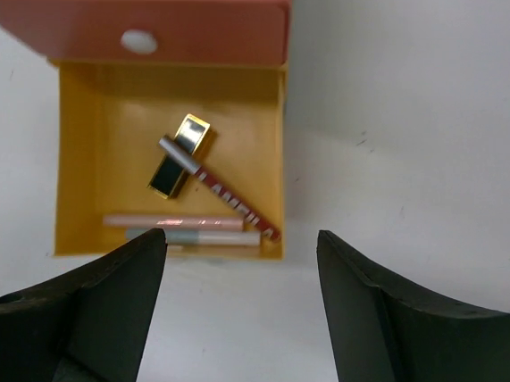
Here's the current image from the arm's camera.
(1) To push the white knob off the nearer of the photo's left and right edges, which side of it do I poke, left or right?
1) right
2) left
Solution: 1
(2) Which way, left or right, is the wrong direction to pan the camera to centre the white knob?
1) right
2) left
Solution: 1
